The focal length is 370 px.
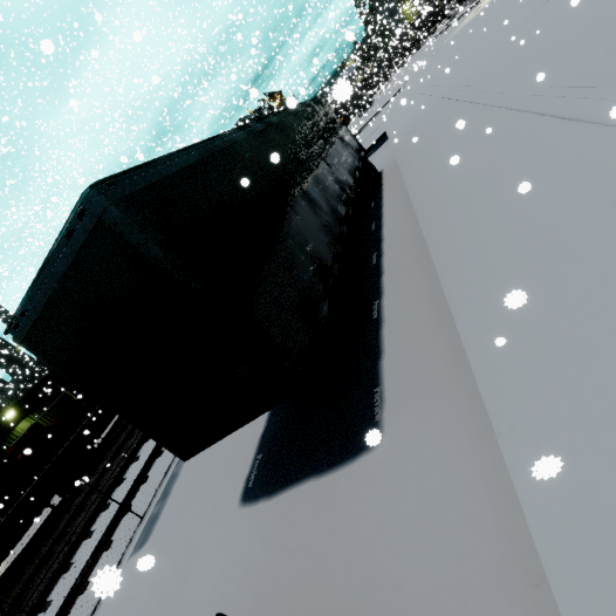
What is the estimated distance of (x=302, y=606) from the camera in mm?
3457

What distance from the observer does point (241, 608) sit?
399 centimetres

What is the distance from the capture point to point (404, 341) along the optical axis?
5636 millimetres

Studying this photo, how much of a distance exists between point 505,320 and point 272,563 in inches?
146

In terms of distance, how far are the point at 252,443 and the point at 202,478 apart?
1.58 m

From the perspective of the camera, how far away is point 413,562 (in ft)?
9.92

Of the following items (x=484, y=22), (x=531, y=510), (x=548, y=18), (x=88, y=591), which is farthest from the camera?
(x=484, y=22)

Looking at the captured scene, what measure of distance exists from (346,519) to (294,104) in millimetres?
5614

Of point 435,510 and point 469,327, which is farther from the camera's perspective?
point 469,327

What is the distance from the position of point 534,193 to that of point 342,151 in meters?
8.91

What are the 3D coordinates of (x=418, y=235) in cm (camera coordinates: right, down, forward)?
(236, -152, 833)

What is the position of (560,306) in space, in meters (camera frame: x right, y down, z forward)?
(2.15, 0.00, 3.33)

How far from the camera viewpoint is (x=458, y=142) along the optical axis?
949cm

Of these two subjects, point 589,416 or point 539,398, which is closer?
point 589,416

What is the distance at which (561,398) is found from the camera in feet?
8.83

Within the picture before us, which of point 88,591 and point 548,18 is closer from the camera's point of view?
point 88,591

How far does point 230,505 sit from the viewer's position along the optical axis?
5.83 m

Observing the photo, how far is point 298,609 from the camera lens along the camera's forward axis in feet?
11.4

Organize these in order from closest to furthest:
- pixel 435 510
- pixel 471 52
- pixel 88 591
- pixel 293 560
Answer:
pixel 435 510 → pixel 293 560 → pixel 88 591 → pixel 471 52

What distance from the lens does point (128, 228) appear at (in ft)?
11.4

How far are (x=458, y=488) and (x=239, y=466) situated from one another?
4.39m

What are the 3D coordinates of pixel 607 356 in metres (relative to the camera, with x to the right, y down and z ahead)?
(2.07, 0.35, 2.68)

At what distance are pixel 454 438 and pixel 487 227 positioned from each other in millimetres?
3021
